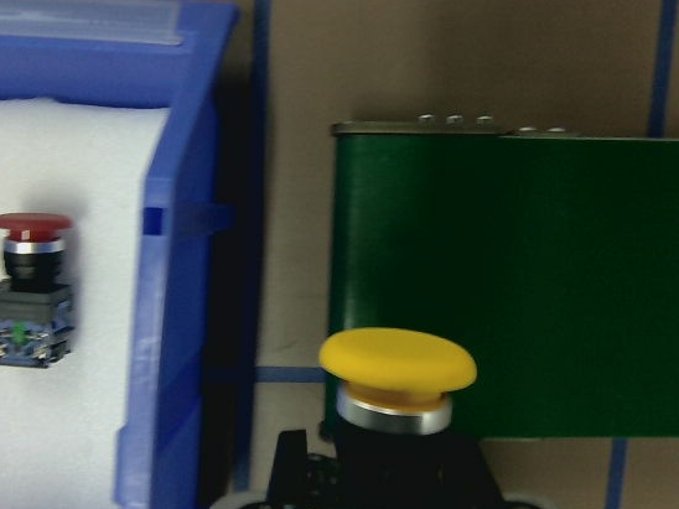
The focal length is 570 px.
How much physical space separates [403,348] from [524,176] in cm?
16.2

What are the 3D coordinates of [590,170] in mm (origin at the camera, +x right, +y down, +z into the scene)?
(123, -41, 281)

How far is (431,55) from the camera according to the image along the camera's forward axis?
0.342 metres

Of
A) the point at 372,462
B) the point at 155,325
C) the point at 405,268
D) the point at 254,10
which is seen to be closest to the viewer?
the point at 372,462

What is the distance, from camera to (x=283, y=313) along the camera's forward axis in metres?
0.355

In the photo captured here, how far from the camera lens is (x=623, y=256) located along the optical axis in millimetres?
286

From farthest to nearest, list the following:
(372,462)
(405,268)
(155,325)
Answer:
(405,268) > (155,325) > (372,462)

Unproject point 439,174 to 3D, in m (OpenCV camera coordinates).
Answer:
(0.049, -0.039, 0.280)

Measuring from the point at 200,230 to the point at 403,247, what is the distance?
98mm

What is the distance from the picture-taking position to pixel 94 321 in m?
0.325

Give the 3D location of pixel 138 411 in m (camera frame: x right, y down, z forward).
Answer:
(-0.076, 0.060, 0.218)

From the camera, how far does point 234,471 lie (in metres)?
0.365

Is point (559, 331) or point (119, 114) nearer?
point (559, 331)

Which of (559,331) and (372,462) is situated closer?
(372,462)

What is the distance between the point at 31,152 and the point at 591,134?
324 mm

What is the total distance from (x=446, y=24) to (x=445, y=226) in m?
0.135

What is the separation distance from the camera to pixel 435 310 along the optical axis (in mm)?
287

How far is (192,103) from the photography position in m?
0.241

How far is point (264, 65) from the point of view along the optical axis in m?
0.342

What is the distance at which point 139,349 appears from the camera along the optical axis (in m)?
0.215

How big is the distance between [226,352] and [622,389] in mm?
224

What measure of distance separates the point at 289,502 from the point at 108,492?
261mm
